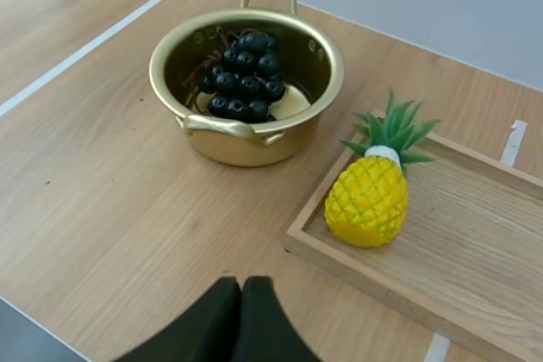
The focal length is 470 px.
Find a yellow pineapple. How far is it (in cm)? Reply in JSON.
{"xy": [366, 205], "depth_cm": 31.9}
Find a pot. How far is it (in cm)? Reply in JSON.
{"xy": [310, 54], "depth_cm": 44.2}
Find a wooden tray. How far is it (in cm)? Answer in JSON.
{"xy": [535, 276], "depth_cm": 35.2}
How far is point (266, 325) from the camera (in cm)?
8.9
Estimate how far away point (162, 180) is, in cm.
40.4
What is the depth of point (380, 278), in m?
0.331
